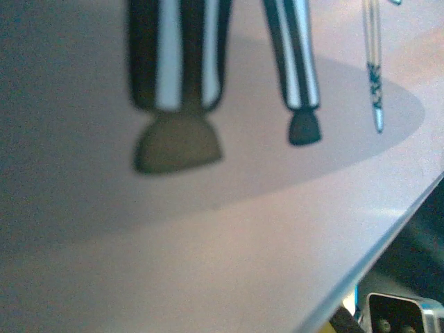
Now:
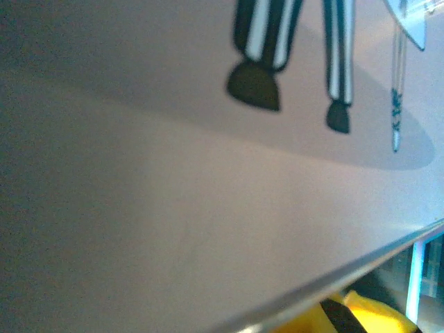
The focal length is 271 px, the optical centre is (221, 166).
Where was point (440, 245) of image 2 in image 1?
out of view
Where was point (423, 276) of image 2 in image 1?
out of view
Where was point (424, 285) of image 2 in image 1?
out of view
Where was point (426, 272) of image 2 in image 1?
out of view
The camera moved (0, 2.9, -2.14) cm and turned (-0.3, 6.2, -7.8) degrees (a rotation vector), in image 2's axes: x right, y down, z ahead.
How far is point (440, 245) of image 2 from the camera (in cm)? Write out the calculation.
In image 1: out of view, so can't triangulate
Depth by eye ~ 51.3 cm
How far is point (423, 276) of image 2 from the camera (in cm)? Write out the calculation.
In image 1: out of view, so can't triangulate
Depth by eye ~ 51.5 cm
